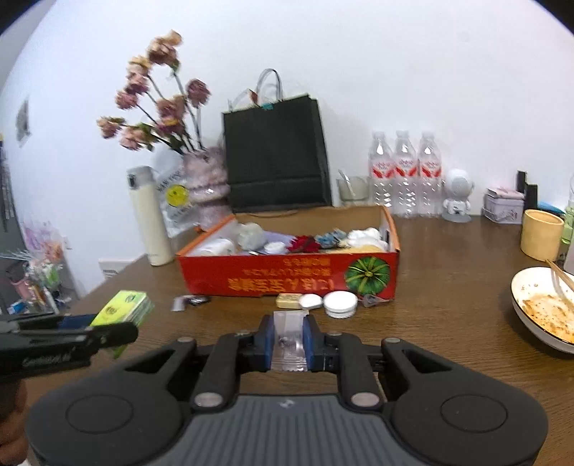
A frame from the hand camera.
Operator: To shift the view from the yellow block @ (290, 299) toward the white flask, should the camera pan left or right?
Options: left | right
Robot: left
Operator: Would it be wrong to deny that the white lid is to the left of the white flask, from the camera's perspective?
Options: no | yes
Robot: no
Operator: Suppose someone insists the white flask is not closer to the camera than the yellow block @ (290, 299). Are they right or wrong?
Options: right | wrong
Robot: right
